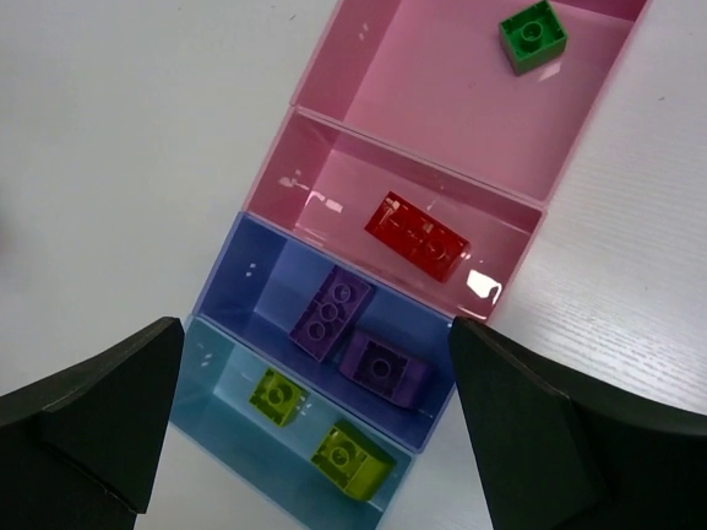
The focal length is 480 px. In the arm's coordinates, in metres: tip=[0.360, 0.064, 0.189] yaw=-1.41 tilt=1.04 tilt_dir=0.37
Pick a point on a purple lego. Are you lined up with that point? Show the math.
Purple lego: pixel (343, 293)
Where the gripper would land if it went straight down: (416, 331)
Offset right in the image ≈ -0.048 m
Offset up in the image ≈ 0.026 m
Image right, in the arm's axes = (cos(yaw), sin(yaw)) = (cos(-1.41), sin(-1.41)) = (0.160, -0.987)
Image up, in the arm's axes = (-sin(yaw), cos(yaw)) = (0.987, 0.160)
Move = offset right × image right + offset up × image up = -0.048 × (0.160, -0.987) + 0.026 × (0.987, 0.160) = (0.018, 0.052) m
Target = tip + move = (0.360, 0.064) + (0.018, 0.052) = (0.378, 0.116) m
Length of the move = √(0.018² + 0.052²) = 0.055 m
Lined up (within 0.02 m)? 0.055 ≥ 0.02, so no
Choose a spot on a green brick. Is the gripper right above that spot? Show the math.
Green brick: pixel (278, 398)
Where the gripper would land if it went straight down: (416, 331)
Offset right in the image ≈ -0.100 m
Offset up in the image ≈ -0.047 m
Image right, in the arm's axes = (cos(yaw), sin(yaw)) = (cos(-1.41), sin(-1.41)) = (0.160, -0.987)
Image up, in the arm's axes = (-sin(yaw), cos(yaw)) = (0.987, 0.160)
Move = offset right × image right + offset up × image up = -0.100 × (0.160, -0.987) + (-0.047) × (0.987, 0.160) = (-0.062, 0.091) m
Target = tip + move = (0.360, 0.064) + (-0.062, 0.091) = (0.298, 0.155) m
Length of the move = √((-0.062)² + 0.091²) = 0.110 m
Lined up (within 0.02 m)? 0.110 ≥ 0.02, so no
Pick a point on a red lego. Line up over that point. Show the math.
Red lego: pixel (414, 234)
Where the gripper would land if it went straight down: (416, 331)
Offset right in the image ≈ 0.004 m
Offset up in the image ≈ 0.063 m
Image right, in the arm's axes = (cos(yaw), sin(yaw)) = (cos(-1.41), sin(-1.41)) = (0.160, -0.987)
Image up, in the arm's axes = (-sin(yaw), cos(yaw)) = (0.987, 0.160)
Move = offset right × image right + offset up × image up = 0.004 × (0.160, -0.987) + 0.063 × (0.987, 0.160) = (0.063, 0.006) m
Target = tip + move = (0.360, 0.064) + (0.063, 0.006) = (0.423, 0.070) m
Length of the move = √(0.063² + 0.006²) = 0.063 m
Lined up before moving (within 0.02 m)? 0.063 ≥ 0.02, so no
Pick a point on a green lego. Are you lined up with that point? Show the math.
Green lego: pixel (533, 38)
Where the gripper would land if it went straight down: (416, 331)
Offset right in the image ≈ 0.087 m
Offset up in the image ≈ 0.189 m
Image right, in the arm's axes = (cos(yaw), sin(yaw)) = (cos(-1.41), sin(-1.41)) = (0.160, -0.987)
Image up, in the arm's axes = (-sin(yaw), cos(yaw)) = (0.987, 0.160)
Move = offset right × image right + offset up × image up = 0.087 × (0.160, -0.987) + 0.189 × (0.987, 0.160) = (0.200, -0.056) m
Target = tip + move = (0.360, 0.064) + (0.200, -0.056) = (0.560, 0.008) m
Length of the move = √(0.200² + (-0.056)²) = 0.208 m
Lined up (within 0.02 m)? 0.208 ≥ 0.02, so no
